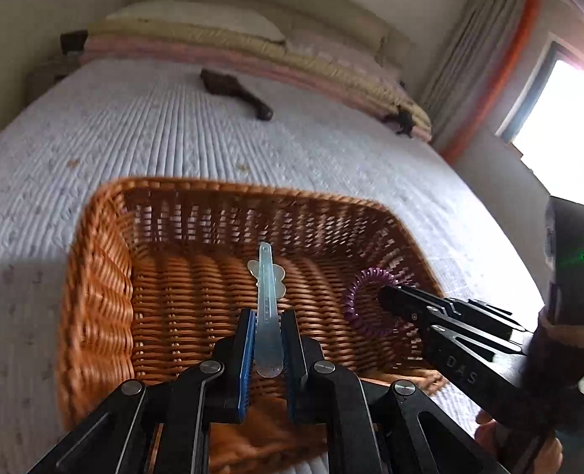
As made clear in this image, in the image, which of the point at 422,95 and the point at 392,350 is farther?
the point at 422,95

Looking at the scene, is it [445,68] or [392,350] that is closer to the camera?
[392,350]

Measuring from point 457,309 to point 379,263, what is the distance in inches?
4.44

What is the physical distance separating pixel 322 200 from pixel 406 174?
20.58 inches

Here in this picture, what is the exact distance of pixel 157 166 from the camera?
0.272m

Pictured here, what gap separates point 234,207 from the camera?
0.199m

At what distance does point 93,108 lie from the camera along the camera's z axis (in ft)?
1.020

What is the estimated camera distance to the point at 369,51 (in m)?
1.360

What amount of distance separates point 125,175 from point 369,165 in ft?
1.584

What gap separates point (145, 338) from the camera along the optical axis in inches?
5.49

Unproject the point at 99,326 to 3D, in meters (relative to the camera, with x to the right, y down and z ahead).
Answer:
(-0.100, 0.046, 0.102)

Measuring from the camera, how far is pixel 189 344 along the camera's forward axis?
0.149 meters

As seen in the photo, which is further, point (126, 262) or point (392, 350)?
point (392, 350)

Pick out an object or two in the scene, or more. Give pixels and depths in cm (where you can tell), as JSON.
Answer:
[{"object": "white quilted bed", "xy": [191, 138], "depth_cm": 34.2}, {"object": "woven orange-brown basket", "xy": [99, 297], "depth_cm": 11.1}, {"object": "pale blue translucent hair clip", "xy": [266, 301], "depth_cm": 12.9}, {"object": "purple spiral hair tie", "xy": [353, 297]}]

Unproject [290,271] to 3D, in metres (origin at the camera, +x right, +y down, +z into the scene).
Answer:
(-0.001, 0.030, 0.224)

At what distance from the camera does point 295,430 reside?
9.9cm

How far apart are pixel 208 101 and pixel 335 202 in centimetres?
40.3

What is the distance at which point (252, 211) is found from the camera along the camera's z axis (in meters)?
0.207
